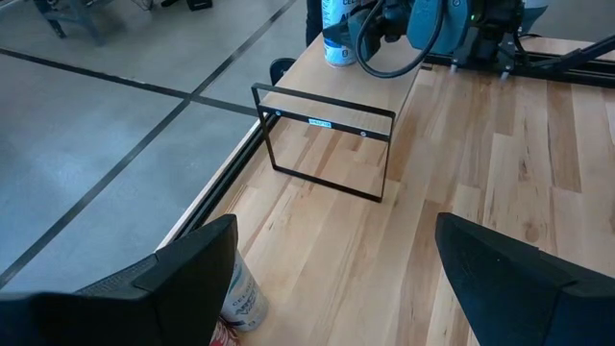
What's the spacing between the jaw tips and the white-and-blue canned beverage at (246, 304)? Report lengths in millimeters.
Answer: around 282 mm
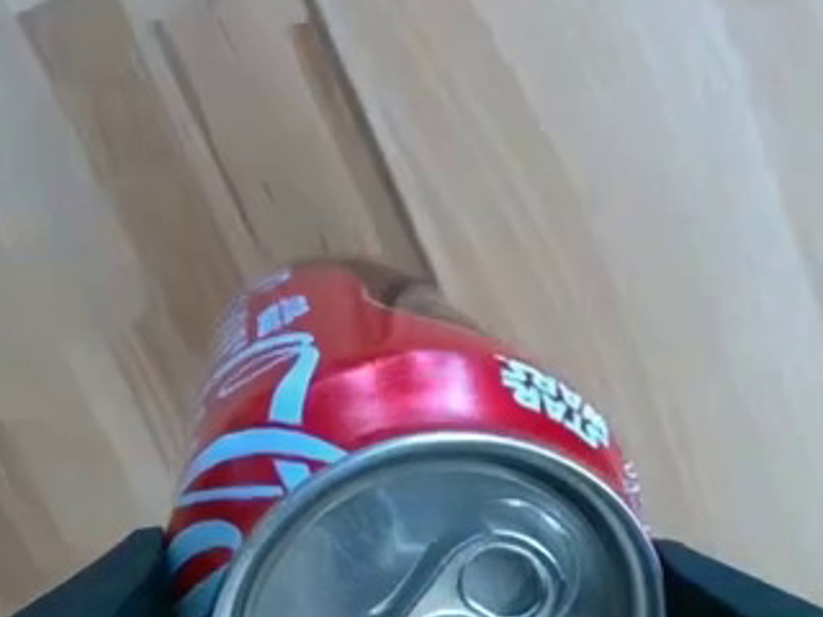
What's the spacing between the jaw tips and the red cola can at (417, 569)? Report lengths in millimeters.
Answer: around 18 mm
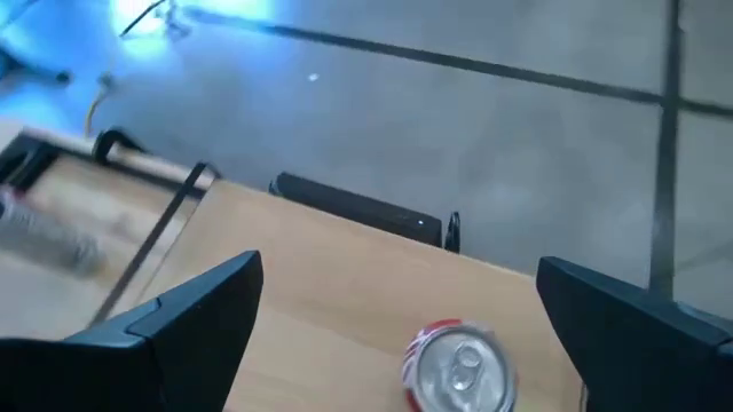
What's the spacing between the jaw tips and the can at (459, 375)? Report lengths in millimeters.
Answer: around 120 mm
